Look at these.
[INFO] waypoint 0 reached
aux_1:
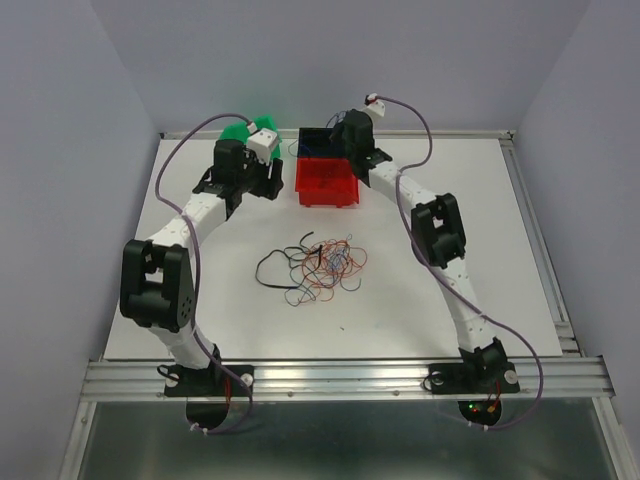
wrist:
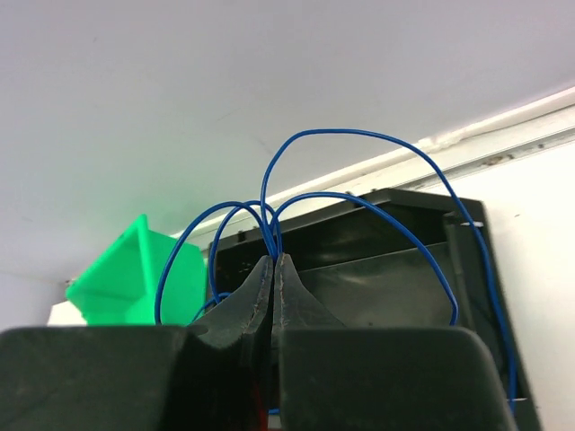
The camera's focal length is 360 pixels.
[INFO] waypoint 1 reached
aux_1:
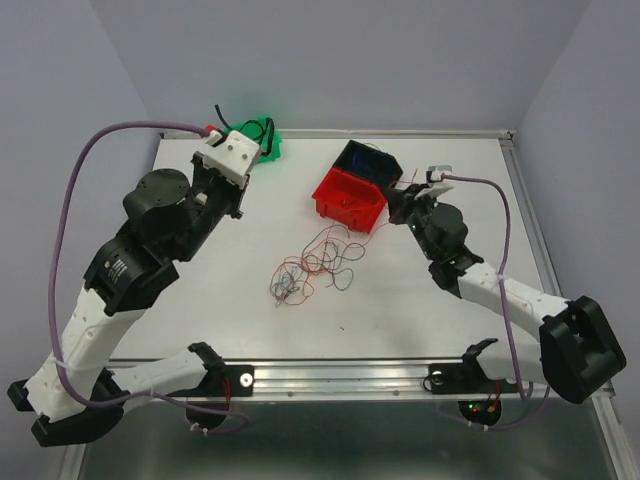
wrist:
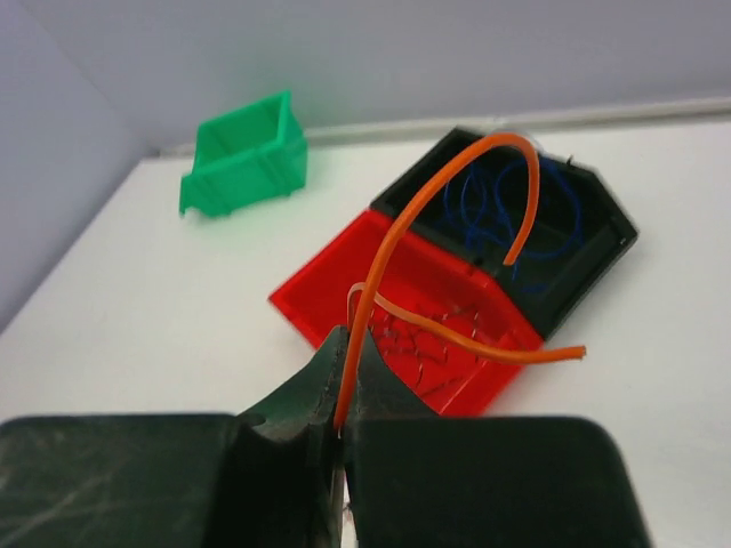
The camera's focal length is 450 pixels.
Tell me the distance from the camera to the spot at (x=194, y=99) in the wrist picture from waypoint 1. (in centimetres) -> 70.0 cm or so.
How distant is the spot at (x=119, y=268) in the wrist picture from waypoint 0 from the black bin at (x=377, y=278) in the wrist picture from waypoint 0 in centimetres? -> Around 26.4 cm, point to point.
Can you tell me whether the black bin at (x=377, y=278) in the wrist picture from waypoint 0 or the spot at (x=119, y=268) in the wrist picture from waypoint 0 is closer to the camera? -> Pretty sure it's the black bin at (x=377, y=278) in the wrist picture from waypoint 0.
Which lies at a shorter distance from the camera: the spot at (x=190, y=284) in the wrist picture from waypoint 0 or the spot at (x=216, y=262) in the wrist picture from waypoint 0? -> The spot at (x=216, y=262) in the wrist picture from waypoint 0, by the look of it.
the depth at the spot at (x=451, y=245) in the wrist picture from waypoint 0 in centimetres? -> Somewhere near 19.2 cm.
